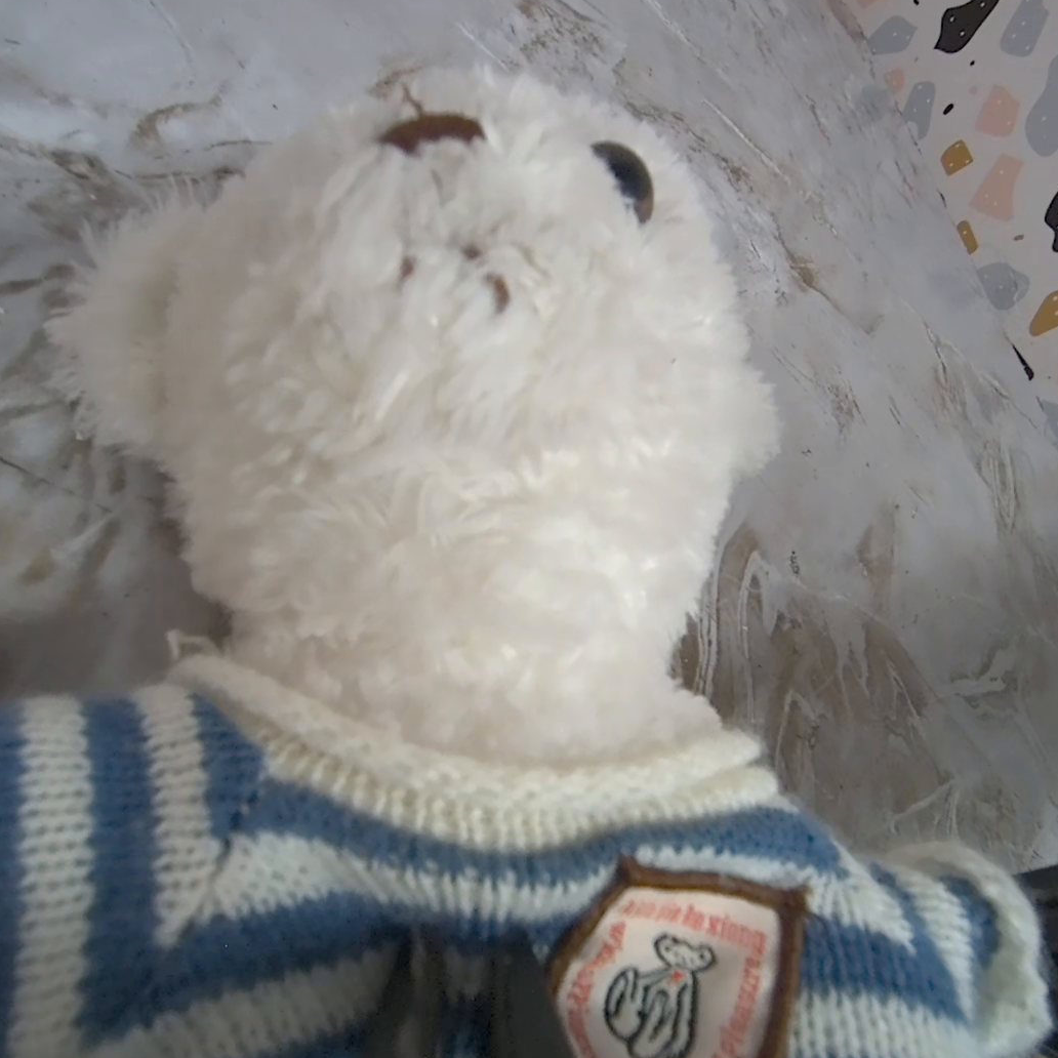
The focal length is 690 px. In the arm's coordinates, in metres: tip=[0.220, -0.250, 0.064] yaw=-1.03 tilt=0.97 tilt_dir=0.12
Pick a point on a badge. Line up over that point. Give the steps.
Badge: at (676, 964)
Going straight down, the gripper lands at: (309, 955)
Offset right in the image ≈ 0.023 m
Offset up in the image ≈ 0.003 m
Image right, in the arm's axes = (cos(yaw), sin(yaw)) = (cos(-1.03), sin(-1.03)) = (0.515, -0.857)
Image up, in the arm's axes = (-sin(yaw), cos(yaw)) = (0.857, 0.515)
Move = offset right * image right + offset up * image up = 0.023 * (0.515, -0.857) + 0.003 * (0.857, 0.515) = (0.014, -0.018) m
Goal = tip + move = (0.220, -0.250) + (0.014, -0.018) = (0.234, -0.268) m
Length of the move = sqrt(0.014^2 + (-0.018)^2) = 0.023 m
Lined up already (within 0.02 m)? 0.023 >= 0.02, so no
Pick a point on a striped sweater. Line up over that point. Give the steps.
Striped sweater: at (129, 887)
Going straight down, the gripper lands at: (309, 955)
Offset right in the image ≈ -0.042 m
Offset up in the image ≈ 0.011 m
Image right, in the arm's axes = (cos(yaw), sin(yaw)) = (cos(-1.03), sin(-1.03)) = (0.515, -0.857)
Image up, in the arm's axes = (-sin(yaw), cos(yaw)) = (0.857, 0.515)
Move = offset right * image right + offset up * image up = -0.042 * (0.515, -0.857) + 0.011 * (0.857, 0.515) = (-0.012, 0.042) m
Goal = tip + move = (0.220, -0.250) + (-0.012, 0.042) = (0.208, -0.208) m
Length of the move = sqrt((-0.012)^2 + 0.042^2) = 0.044 m
Lined up already (within 0.02 m)? 0.044 >= 0.02, so no
